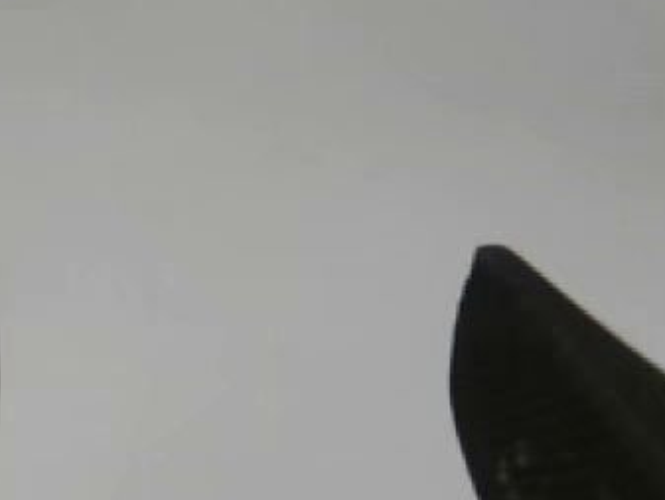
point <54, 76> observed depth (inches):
16
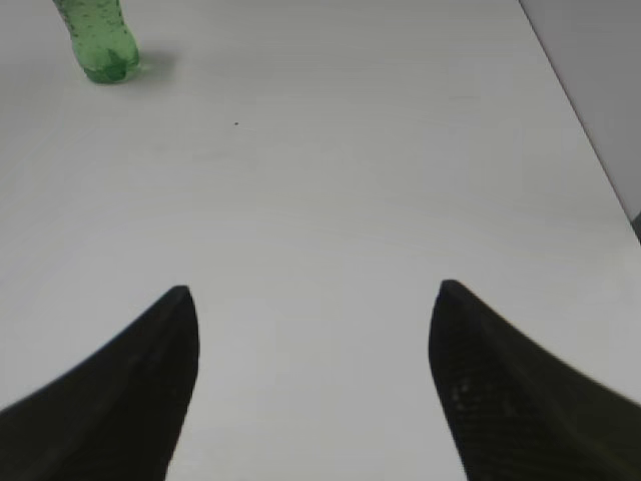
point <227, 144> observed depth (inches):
18
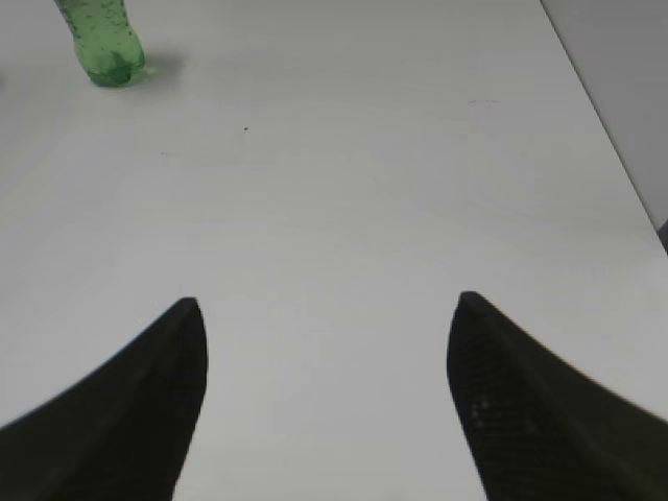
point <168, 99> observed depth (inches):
20
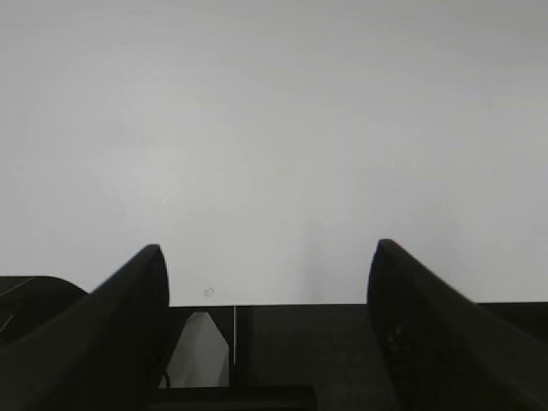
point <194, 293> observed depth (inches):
13
